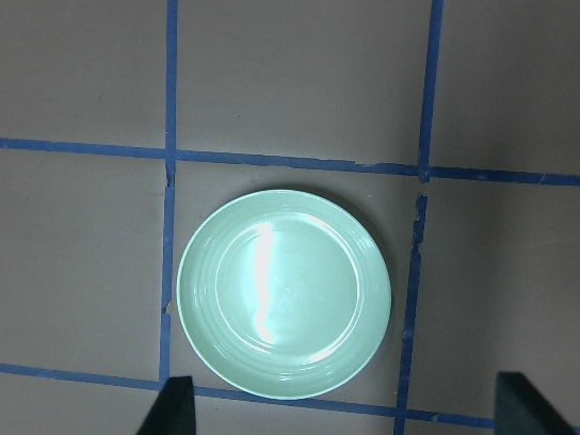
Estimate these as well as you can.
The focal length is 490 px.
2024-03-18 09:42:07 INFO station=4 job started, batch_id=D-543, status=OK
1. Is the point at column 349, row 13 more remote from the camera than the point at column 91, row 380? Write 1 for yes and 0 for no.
0
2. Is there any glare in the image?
Yes, a bright streak on the plate
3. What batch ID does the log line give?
D-543
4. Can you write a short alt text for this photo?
A round, pale plate sits on a grey surface marked with a grid of blue lines.
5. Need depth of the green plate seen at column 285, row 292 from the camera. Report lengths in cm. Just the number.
48.4
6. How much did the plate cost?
I can't tell the plate's price from a photo.
